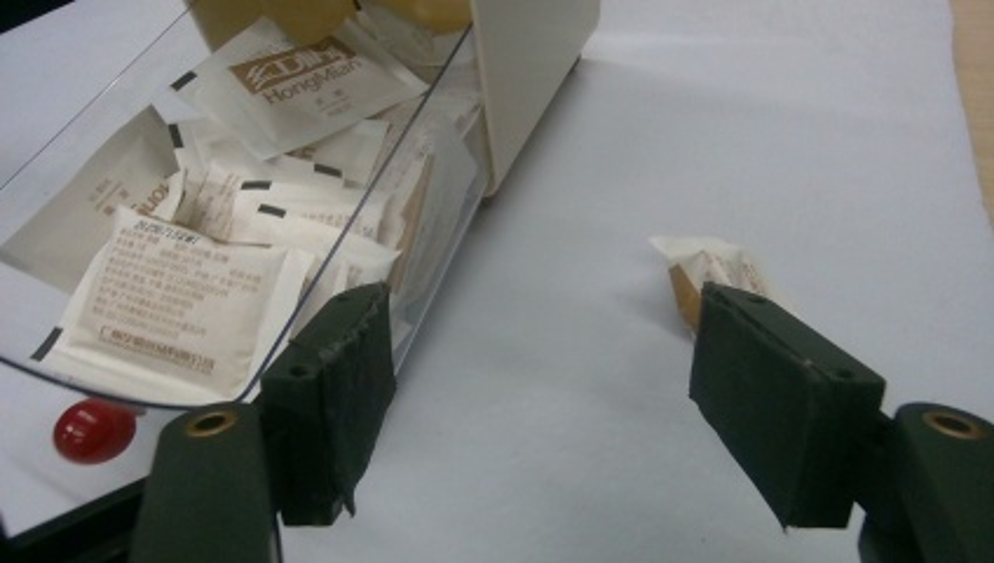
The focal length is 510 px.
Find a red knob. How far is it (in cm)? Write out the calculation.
Position in the image: (94, 430)
Endpoints: (93, 399), (93, 463)
Size in the image = 463 - 399 = 64 px
Physical size ≈ 1.6 cm
Distance = focal length × physical size / size in the image = 510 × 1.6 / 64 = 12.8 cm
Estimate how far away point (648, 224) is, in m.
0.206
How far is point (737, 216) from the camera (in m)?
0.204
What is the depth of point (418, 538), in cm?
13.9
